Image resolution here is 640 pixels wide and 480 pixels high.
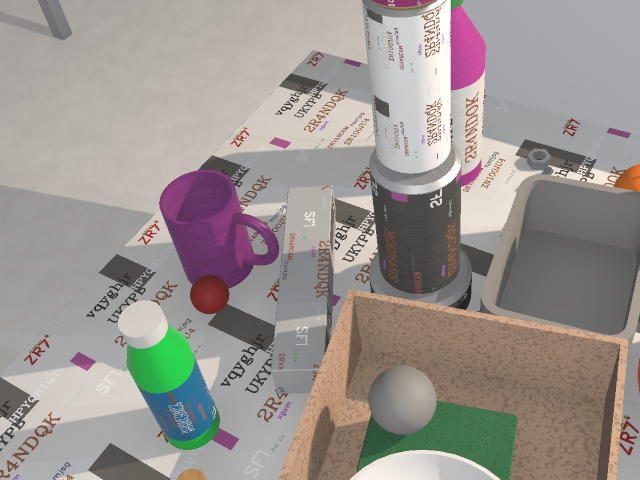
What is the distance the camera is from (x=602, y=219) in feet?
2.19

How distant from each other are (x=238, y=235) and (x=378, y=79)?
23.2cm

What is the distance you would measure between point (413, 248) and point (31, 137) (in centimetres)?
157.8

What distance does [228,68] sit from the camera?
203.0cm

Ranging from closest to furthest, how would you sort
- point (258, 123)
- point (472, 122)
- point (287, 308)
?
1. point (287, 308)
2. point (472, 122)
3. point (258, 123)

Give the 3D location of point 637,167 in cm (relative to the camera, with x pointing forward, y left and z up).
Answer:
(67.8, -27.3, 6.2)

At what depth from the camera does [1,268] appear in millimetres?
1651

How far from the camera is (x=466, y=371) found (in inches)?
24.43

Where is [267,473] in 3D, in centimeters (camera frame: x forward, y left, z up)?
(58.7, 3.9, -17.4)

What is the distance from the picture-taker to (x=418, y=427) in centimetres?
52.6

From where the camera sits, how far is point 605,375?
0.57 metres

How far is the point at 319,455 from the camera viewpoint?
57.1 cm

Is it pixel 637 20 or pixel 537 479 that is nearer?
pixel 537 479

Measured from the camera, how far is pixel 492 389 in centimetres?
60.7

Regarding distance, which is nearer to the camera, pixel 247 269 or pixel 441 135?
pixel 441 135

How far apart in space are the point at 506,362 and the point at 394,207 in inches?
5.85

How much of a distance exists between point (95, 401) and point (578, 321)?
1.309 feet

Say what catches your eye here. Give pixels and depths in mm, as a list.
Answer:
- nut [538,163]: 756 mm
- can [418,224]: 570 mm
